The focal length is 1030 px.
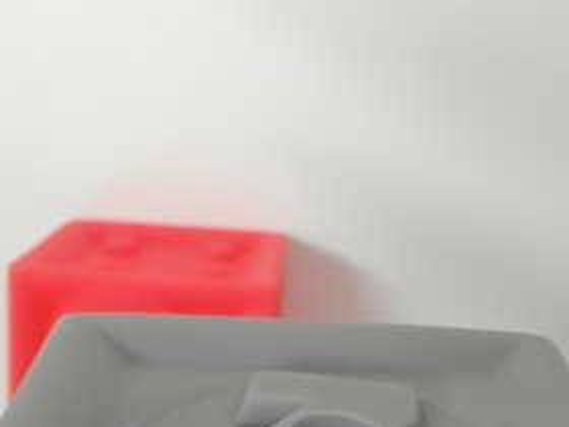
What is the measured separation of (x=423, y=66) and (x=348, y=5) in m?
0.02

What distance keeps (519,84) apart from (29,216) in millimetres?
124

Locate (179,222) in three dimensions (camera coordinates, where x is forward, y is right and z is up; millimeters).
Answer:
(260, -26, -2)

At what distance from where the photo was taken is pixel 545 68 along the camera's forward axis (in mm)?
250

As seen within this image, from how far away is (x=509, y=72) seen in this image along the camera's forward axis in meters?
0.25

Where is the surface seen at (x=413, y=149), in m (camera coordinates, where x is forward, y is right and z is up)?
(0.254, 0.032, 0.016)

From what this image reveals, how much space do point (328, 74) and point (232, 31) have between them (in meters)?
0.03

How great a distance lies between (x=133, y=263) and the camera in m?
0.22

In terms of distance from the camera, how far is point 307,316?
0.860 ft

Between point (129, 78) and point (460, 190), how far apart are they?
8.5cm

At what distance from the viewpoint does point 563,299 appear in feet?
0.85

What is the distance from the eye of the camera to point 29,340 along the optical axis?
21.2cm

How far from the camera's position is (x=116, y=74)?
0.25 metres

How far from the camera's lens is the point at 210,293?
210 millimetres

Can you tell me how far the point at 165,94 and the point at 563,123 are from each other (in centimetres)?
9.7

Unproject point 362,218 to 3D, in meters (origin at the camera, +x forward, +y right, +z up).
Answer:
(0.258, 0.020, -0.001)

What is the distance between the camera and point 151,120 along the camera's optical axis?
25.6cm
